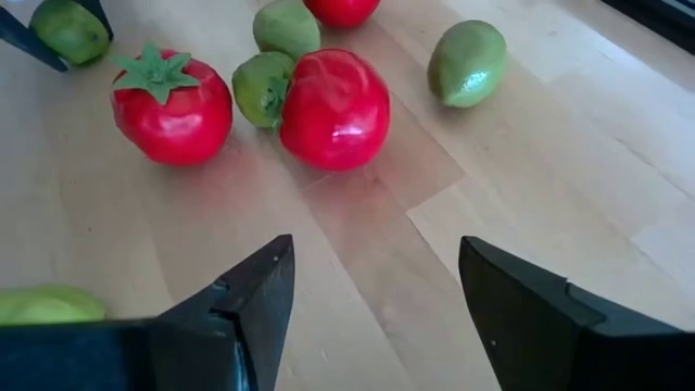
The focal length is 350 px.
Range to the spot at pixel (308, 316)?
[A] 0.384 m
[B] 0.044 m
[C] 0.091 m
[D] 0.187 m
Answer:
[D] 0.187 m
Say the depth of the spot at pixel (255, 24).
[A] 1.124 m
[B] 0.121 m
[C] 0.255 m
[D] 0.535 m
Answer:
[C] 0.255 m
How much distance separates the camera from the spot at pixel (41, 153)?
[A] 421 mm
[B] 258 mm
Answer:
[B] 258 mm
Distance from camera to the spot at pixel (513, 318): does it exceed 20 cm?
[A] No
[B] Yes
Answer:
[A] No
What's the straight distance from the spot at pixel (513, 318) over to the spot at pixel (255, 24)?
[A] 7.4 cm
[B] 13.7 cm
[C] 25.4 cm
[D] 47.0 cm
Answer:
[C] 25.4 cm
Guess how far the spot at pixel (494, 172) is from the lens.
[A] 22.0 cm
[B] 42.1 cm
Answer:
[A] 22.0 cm
